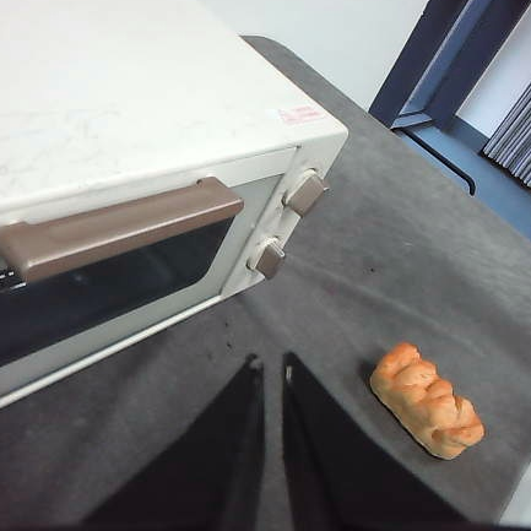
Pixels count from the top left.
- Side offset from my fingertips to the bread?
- It comes to 0.129 m right.
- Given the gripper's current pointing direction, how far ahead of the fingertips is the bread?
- Roughly 0.294 m.
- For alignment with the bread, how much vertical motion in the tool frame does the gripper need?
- Offset is 0.226 m down.
